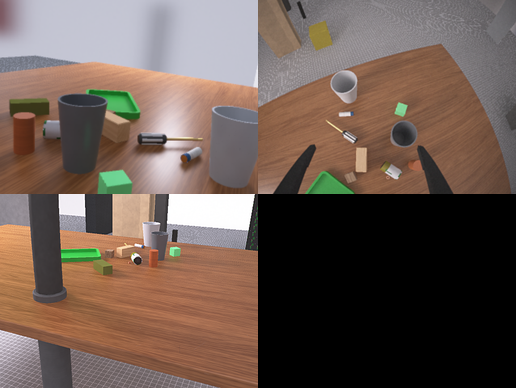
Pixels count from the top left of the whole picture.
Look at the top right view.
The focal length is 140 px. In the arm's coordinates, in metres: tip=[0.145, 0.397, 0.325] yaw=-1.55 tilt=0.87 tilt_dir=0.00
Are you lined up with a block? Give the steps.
Block: pixel (361, 159)
Where the gripper would land if lowered vertically: (372, 153)
Offset right in the picture ≈ -0.030 m
Offset up in the picture ≈ -0.019 m
Picture right, in the arm's axes = (cos(yaw), sin(yaw)) = (cos(-1.55), sin(-1.55)) = (0.021, -1.000)
Picture up, in the arm's axes = (-sin(yaw), cos(yaw)) = (1.000, 0.021)
Move = offset right · picture right + offset up · picture up = -0.030 · (0.021, -1.000) + (-0.019) · (1.000, 0.021) = (-0.020, 0.030) m
Goal = tip + move = (0.145, 0.397) + (-0.020, 0.030) = (0.125, 0.427) m
Distance to move = √((-0.020)² + 0.030²) = 0.036 m
Lined up (within 0.02 m)? 0.036 ≥ 0.02, so no
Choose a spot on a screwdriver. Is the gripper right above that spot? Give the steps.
Screwdriver: pixel (346, 134)
Where the gripper would land if lowered vertically: (372, 153)
Offset right in the picture ≈ -0.081 m
Offset up in the picture ≈ 0.058 m
Picture right, in the arm's axes = (cos(yaw), sin(yaw)) = (cos(-1.55), sin(-1.55)) = (0.021, -1.000)
Picture up, in the arm's axes = (-sin(yaw), cos(yaw)) = (1.000, 0.021)
Move = offset right · picture right + offset up · picture up = -0.081 · (0.021, -1.000) + 0.058 · (1.000, 0.021) = (0.056, 0.082) m
Goal = tip + move = (0.145, 0.397) + (0.056, 0.082) = (0.201, 0.479) m
Distance to move = √(0.056² + 0.082²) = 0.099 m
Lined up (within 0.02 m)? 0.099 ≥ 0.02, so no
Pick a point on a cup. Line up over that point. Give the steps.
Cup: pixel (403, 134)
Where the gripper would land if lowered vertically: (372, 153)
Offset right in the picture ≈ 0.103 m
Offset up in the picture ≈ 0.059 m
Picture right, in the arm's axes = (cos(yaw), sin(yaw)) = (cos(-1.55), sin(-1.55)) = (0.021, -1.000)
Picture up, in the arm's axes = (-sin(yaw), cos(yaw)) = (1.000, 0.021)
Move = offset right · picture right + offset up · picture up = 0.103 · (0.021, -1.000) + 0.059 · (1.000, 0.021) = (0.061, -0.102) m
Goal = tip + move = (0.145, 0.397) + (0.061, -0.102) = (0.206, 0.295) m
Distance to move = √(0.061² + (-0.102)²) = 0.119 m
Already lined up (within 0.02 m)? 0.119 ≥ 0.02, so no
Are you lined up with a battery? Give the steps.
Battery: pixel (391, 169)
Where the gripper would land if lowered vertically: (372, 153)
Offset right in the picture ≈ 0.057 m
Offset up in the picture ≈ -0.052 m
Picture right, in the arm's axes = (cos(yaw), sin(yaw)) = (cos(-1.55), sin(-1.55)) = (0.021, -1.000)
Picture up, in the arm's axes = (-sin(yaw), cos(yaw)) = (1.000, 0.021)
Move = offset right · picture right + offset up · picture up = 0.057 · (0.021, -1.000) + (-0.052) · (1.000, 0.021) = (-0.051, -0.058) m
Goal = tip + move = (0.145, 0.397) + (-0.051, -0.058) = (0.094, 0.339) m
Distance to move = √((-0.051)² + (-0.058)²) = 0.077 m
Lined up (within 0.02 m)? 0.077 ≥ 0.02, so no
